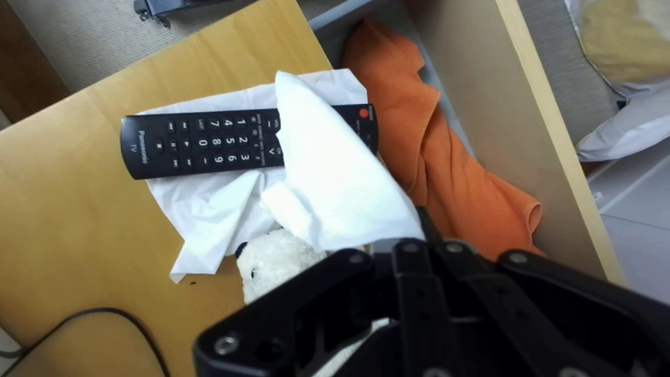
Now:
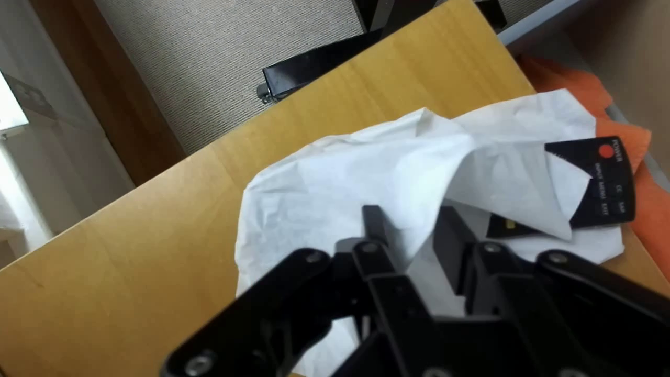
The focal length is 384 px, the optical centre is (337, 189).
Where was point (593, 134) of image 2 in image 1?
[366, 99]
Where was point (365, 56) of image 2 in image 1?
[210, 30]
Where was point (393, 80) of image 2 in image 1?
[231, 50]
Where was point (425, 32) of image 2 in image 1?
[256, 15]
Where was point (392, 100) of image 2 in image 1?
[230, 66]
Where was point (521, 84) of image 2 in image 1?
[323, 62]
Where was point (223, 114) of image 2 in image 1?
[95, 27]
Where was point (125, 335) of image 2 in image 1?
[25, 227]
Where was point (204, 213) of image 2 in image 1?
[84, 141]
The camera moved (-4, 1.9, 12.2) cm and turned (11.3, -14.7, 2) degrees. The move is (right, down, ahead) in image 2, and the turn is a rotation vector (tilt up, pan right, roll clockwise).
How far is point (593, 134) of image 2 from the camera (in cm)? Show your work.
Match in image 1: (366, 99)
Lens distortion: small
Corrected for the turn = (366, 99) rotated by (-11.3, 14.7, -2) degrees = (465, 171)
Disparity in x = 465 - 593 = -128 px
Pixels from centre = 465 - 337 = 128 px
Depth = (focal length * move right - pixels from centre * move ahead) / disparity = (384 * (-4) - 128 * 12.2) / (-128) = (-1536 - 1561.6) / (-128) = -3097.6 / (-128) = 24.2 cm
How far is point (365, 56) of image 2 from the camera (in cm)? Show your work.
Match in image 1: (210, 30)
Lens distortion: small
Corrected for the turn = (210, 30) rotated by (-11.3, 14.7, -2) degrees = (313, 121)
Disparity in y = 121 - 56 = 65 px
Pixels from centre = 121 - 189 = -68 px
Depth = (focal length * move down - pixels from centre * move ahead) / disparity = (384 * 1.9 - (-68) * 12.2) / 65 = (729.6 - (-829.6)) / 65 = 1559.2 / 65 = 24.0 cm
